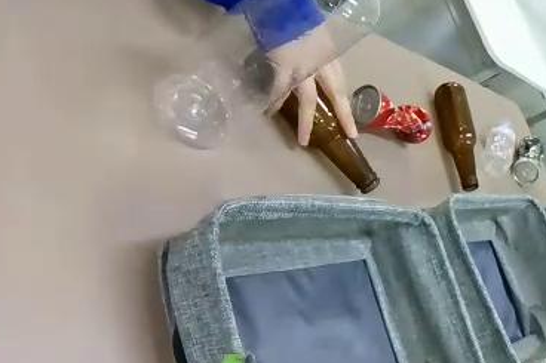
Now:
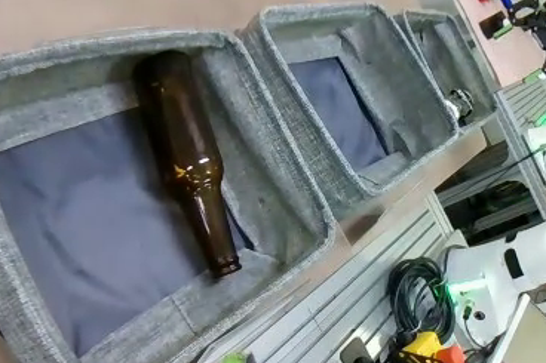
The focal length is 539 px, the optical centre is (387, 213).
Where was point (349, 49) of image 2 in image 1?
[501, 235]
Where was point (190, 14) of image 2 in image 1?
[379, 185]
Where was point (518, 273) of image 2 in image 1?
out of view
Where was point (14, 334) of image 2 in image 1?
out of view
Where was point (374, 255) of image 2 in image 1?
out of view
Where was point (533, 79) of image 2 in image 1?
out of view
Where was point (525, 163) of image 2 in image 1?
out of view
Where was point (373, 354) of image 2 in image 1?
out of view
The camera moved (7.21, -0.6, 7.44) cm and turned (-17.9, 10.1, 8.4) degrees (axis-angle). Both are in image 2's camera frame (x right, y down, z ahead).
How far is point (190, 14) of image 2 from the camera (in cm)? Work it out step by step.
Same point in image 1: (379, 185)
Lens distortion: too large to triangulate
Depth ≈ 53.4 cm
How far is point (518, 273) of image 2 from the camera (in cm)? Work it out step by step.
Same point in image 1: out of view, so can't triangulate
Depth ≈ 98.0 cm
